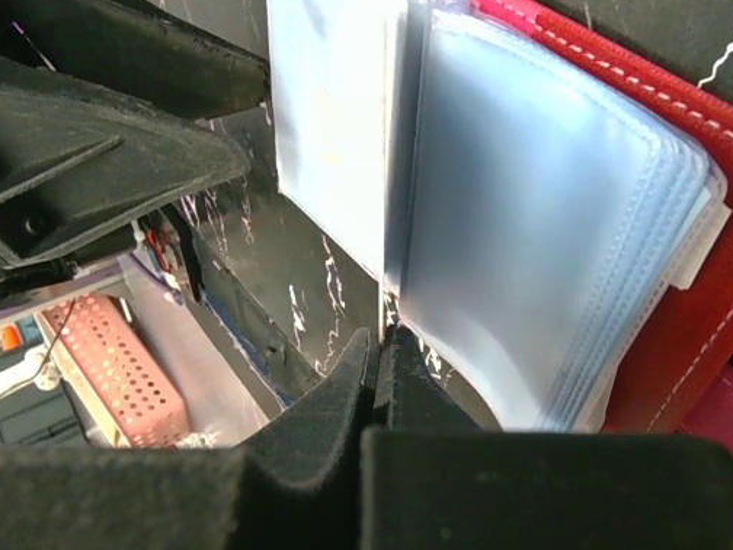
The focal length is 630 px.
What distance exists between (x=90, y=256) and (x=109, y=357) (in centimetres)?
41.2

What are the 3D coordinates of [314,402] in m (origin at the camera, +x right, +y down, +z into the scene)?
(-0.008, 0.019, 0.097)

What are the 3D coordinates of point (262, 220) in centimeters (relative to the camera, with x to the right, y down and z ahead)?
(-4.6, -2.4, 28.8)

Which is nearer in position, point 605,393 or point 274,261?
point 605,393

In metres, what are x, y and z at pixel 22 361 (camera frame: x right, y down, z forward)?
(-0.745, 0.188, 1.429)

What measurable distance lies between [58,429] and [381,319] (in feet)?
9.222

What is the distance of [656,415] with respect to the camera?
11.5 cm

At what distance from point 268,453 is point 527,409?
80 mm

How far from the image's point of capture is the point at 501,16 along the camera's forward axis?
118 mm

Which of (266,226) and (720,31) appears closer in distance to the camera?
(720,31)

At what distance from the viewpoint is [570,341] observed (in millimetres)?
120

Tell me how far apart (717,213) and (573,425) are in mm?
55

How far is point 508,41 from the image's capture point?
112mm

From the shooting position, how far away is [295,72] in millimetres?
179

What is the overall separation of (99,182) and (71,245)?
0.023m

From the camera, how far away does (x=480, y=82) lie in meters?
0.121

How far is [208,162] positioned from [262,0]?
5.9cm

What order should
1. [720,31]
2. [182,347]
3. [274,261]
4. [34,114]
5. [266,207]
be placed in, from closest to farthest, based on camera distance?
[720,31] → [34,114] → [266,207] → [274,261] → [182,347]

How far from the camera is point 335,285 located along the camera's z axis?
0.246 m

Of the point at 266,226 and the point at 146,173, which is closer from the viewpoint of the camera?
the point at 146,173

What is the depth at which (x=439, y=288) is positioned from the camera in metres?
0.161

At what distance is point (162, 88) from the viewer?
0.220 metres

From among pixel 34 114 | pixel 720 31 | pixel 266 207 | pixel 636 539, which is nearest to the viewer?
pixel 636 539
